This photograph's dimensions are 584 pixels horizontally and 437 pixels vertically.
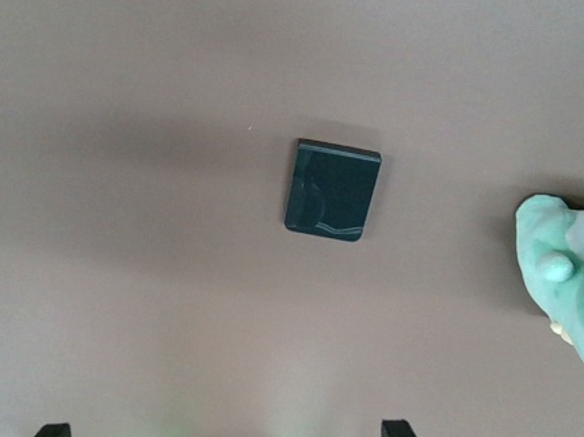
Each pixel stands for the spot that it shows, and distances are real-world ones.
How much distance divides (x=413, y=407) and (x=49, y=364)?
42.9cm

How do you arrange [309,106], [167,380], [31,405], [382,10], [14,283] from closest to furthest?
[382,10] → [309,106] → [14,283] → [167,380] → [31,405]

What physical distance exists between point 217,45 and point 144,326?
0.312m

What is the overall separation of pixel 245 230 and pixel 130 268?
132mm

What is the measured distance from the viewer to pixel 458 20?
15.98 inches

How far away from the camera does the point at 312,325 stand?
54.6 cm

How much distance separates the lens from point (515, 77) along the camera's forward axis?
42.1cm

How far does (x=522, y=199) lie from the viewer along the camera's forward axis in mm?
465

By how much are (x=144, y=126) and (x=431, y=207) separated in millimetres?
266

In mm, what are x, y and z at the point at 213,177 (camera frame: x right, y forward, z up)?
(-72, 480, 37)

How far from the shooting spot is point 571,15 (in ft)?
1.307

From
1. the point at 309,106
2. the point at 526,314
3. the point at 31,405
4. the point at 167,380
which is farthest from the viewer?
the point at 31,405

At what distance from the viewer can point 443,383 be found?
566 mm

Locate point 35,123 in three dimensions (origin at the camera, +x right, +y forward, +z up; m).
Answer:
(-0.234, 0.468, 0.087)

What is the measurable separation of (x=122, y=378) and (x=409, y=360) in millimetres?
331

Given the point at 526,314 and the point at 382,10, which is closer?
the point at 382,10

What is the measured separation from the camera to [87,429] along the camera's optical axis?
65.2cm

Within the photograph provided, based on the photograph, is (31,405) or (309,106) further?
(31,405)

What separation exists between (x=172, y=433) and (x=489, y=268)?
1.400 ft

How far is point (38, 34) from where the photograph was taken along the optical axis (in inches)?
17.02

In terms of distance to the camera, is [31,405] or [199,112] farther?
[31,405]

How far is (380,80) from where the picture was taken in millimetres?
430

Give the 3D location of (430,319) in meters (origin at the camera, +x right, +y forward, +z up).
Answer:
(0.138, 0.530, -0.102)
